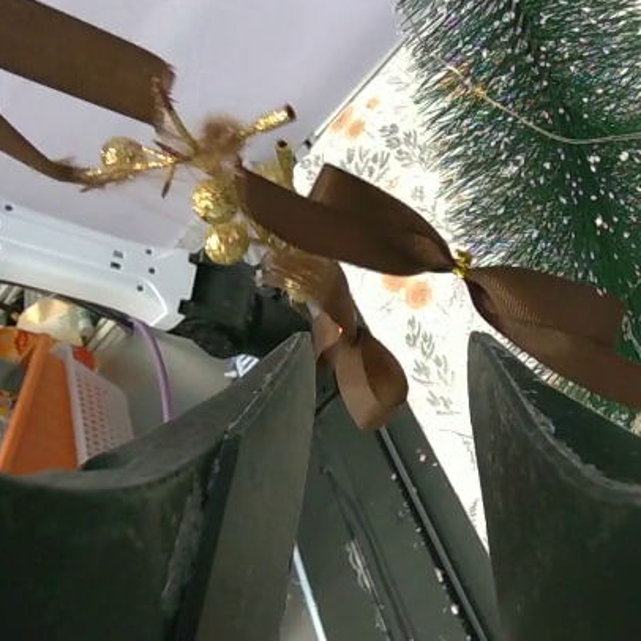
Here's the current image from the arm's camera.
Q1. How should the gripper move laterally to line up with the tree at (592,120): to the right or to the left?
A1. right

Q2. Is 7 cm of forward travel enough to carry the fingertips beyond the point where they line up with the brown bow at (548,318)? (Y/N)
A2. Y

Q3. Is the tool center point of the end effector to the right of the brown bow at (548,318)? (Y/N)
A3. N

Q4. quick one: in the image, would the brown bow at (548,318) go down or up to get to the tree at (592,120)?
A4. up

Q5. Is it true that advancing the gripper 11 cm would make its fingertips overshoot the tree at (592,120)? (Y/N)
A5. Y

